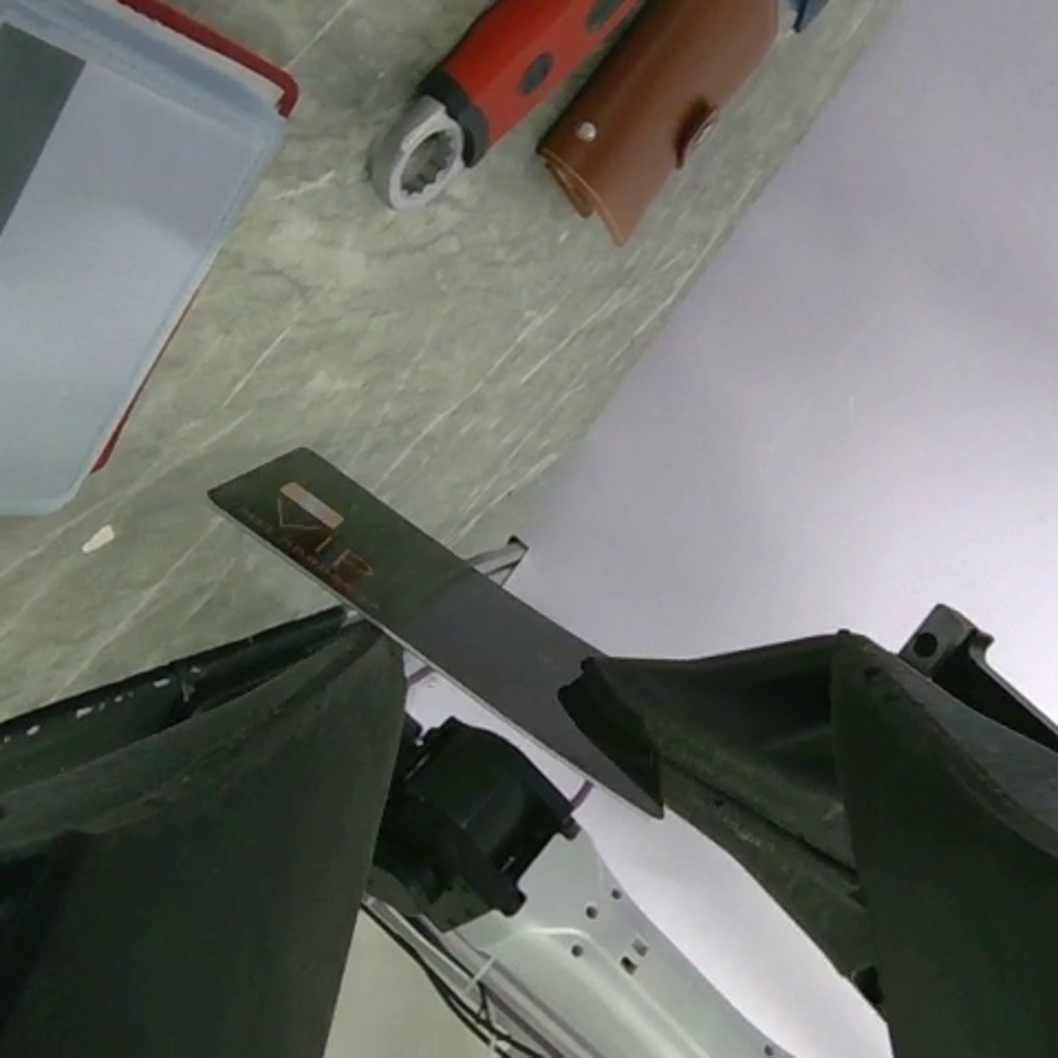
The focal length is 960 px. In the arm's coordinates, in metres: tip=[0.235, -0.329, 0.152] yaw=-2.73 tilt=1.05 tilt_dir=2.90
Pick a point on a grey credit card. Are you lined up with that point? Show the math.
Grey credit card: at (406, 583)
Going straight down, the gripper lands at: (66, 230)
Error right in the picture ≈ -0.016 m, after correcting for the viewing angle (in raw pixels, the point is right of the landing spot)
Error up in the picture ≈ -0.052 m
Picture right, in the arm's axes = (cos(yaw), sin(yaw)) = (cos(-2.73), sin(-2.73)) = (-0.916, -0.400)
Picture up, in the arm's axes = (-sin(yaw), cos(yaw)) = (0.400, -0.916)
Move = error right × picture right + error up × picture up = -0.016 × (-0.916, -0.400) + (-0.052) × (0.400, -0.916) = (-0.006, 0.054) m
Target = tip + move = (0.235, -0.329) + (-0.006, 0.054) = (0.229, -0.275) m
Distance to move = √((-0.006)² + 0.054²) = 0.054 m
Lined up (within 0.02 m)? 0.054 ≥ 0.02, so no
